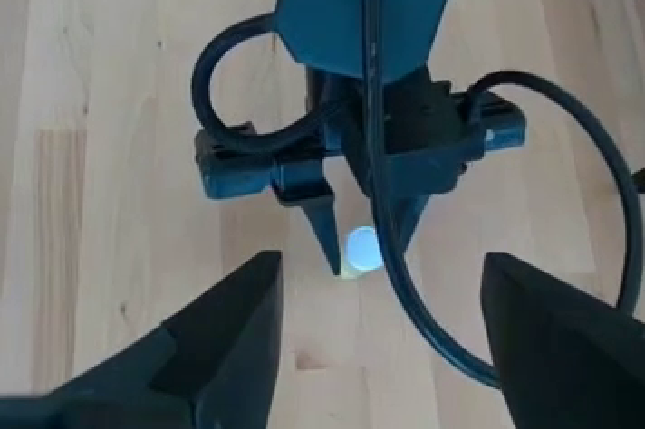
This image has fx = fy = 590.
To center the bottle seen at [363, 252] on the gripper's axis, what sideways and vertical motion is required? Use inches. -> Right 0.5 inches, down 4.4 inches.
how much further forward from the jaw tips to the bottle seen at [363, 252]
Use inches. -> Around 8.9 inches.
